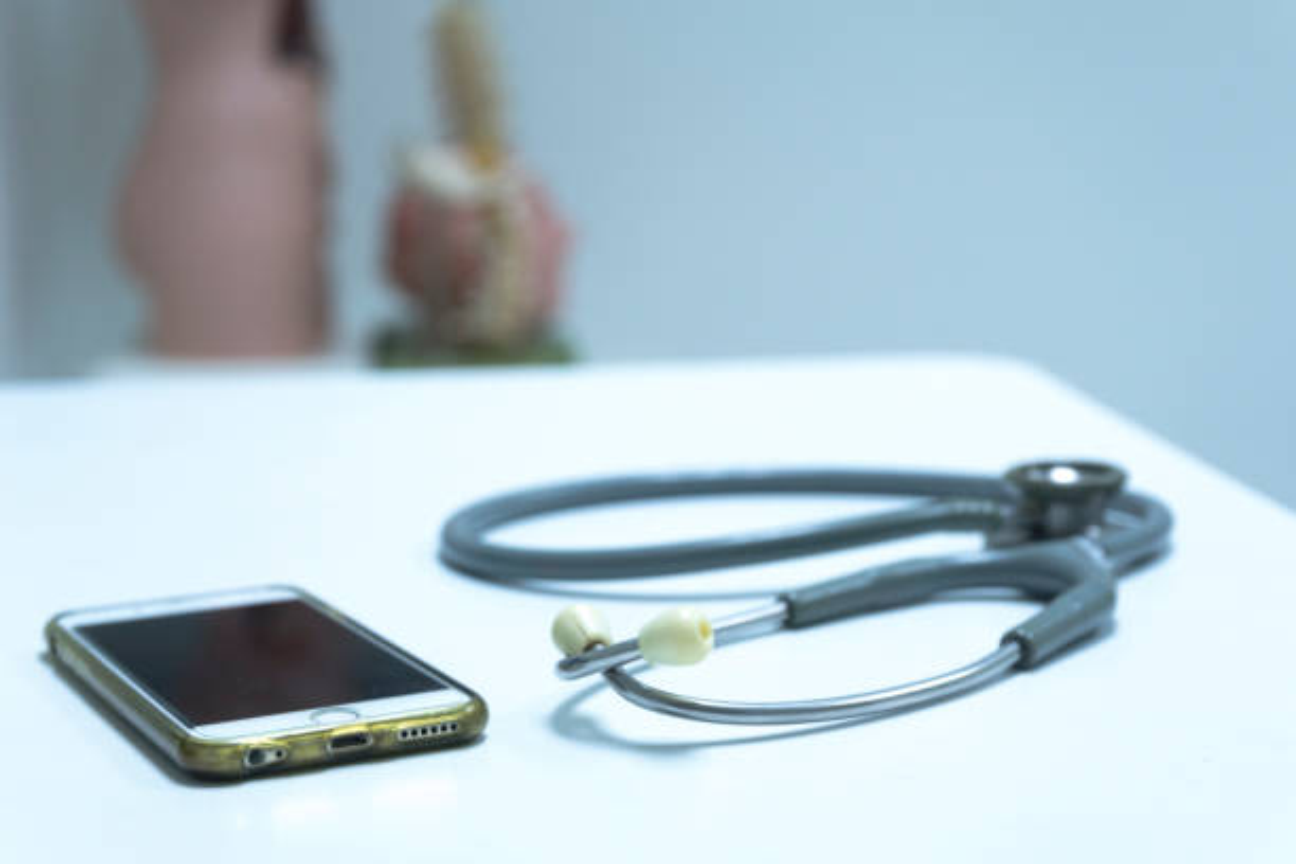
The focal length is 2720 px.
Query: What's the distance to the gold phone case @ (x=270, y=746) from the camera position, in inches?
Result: 30.7 in.
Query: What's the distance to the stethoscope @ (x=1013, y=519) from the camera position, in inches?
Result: 40.2 in.
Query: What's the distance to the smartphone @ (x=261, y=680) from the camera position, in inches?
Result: 32.6 in.
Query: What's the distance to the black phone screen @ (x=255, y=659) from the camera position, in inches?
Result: 33.6 in.
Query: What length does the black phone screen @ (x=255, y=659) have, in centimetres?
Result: 11.6 cm.
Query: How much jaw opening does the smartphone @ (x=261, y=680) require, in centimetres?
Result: 5.8 cm.
